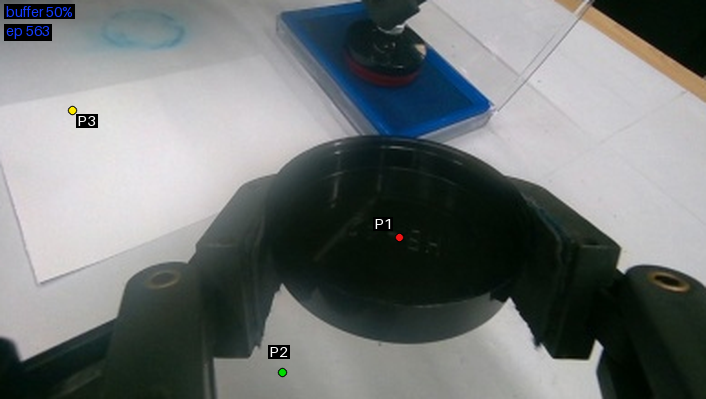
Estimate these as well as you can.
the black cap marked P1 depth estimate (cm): 8
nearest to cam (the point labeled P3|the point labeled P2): point labeled P2
